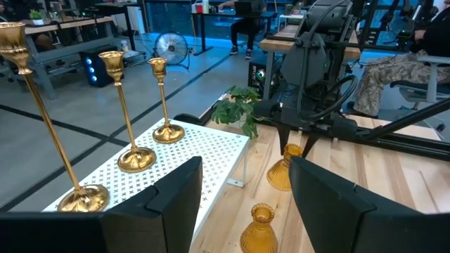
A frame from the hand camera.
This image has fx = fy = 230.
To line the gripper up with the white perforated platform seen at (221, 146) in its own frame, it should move 2.3 cm left and 14.6 cm down.
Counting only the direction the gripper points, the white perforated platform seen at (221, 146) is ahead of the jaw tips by 35.2 cm.
